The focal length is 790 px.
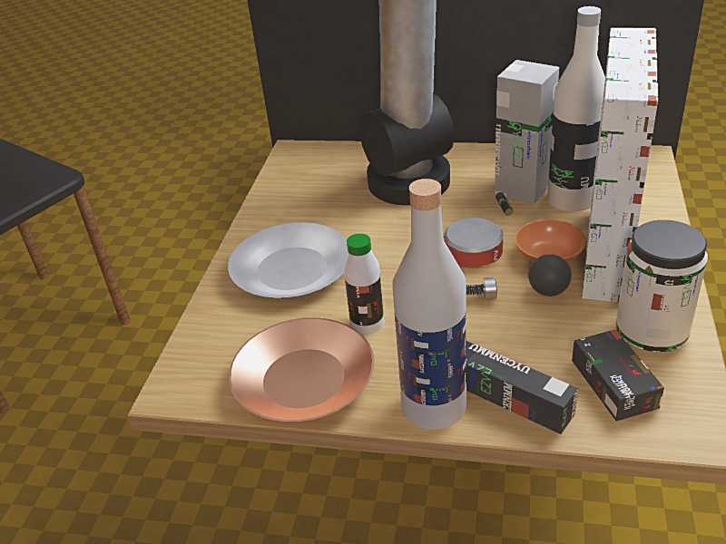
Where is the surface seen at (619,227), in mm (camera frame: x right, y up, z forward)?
(317, 56, 972)

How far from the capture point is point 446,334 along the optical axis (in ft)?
2.661

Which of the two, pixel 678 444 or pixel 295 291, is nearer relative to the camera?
pixel 678 444

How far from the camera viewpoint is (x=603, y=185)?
943 mm

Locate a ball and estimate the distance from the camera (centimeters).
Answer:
(550,275), 102.7 centimeters

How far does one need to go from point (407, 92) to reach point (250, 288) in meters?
0.372

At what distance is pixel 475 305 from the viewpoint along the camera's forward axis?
1063mm

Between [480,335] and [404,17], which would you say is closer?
[480,335]

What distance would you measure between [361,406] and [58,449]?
3.756 feet

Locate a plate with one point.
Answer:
(301,369)

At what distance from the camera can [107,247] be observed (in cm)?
244.7

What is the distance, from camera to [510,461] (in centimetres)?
88.1

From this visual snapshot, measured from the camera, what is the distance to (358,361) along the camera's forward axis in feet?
3.200

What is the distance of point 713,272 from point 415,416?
4.952 feet

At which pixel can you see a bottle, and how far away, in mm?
(577,120), 1124 mm

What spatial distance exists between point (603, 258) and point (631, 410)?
21.4 centimetres

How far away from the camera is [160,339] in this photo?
81.92 inches

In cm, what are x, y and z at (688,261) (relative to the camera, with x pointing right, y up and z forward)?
(36.3, 1.2, 87.8)

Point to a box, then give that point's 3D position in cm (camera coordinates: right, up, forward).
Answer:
[617, 374], at (28.9, -11.7, 89.3)

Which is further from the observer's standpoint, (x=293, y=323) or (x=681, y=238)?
(x=293, y=323)

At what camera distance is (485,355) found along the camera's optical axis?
0.922 metres
